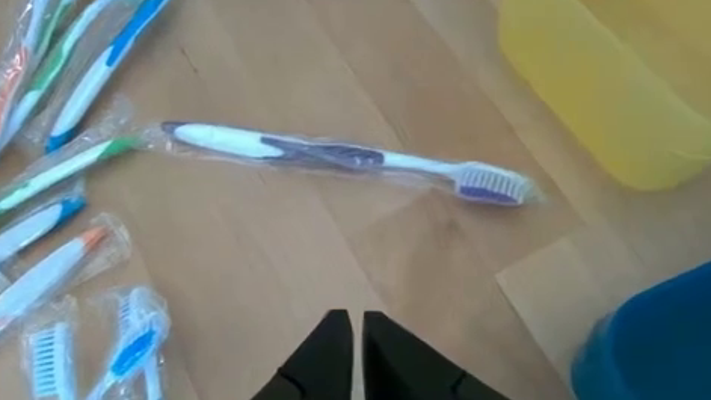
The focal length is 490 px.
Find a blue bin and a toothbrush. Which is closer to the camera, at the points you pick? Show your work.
Blue bin: pixel (686, 364), depth ≈ 18.9 cm
Toothbrush: pixel (485, 183), depth ≈ 21.1 cm
Comparison: 18.9 < 21.1
Closer: blue bin
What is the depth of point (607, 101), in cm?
18.7
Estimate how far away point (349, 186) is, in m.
0.236
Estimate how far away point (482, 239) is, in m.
0.218
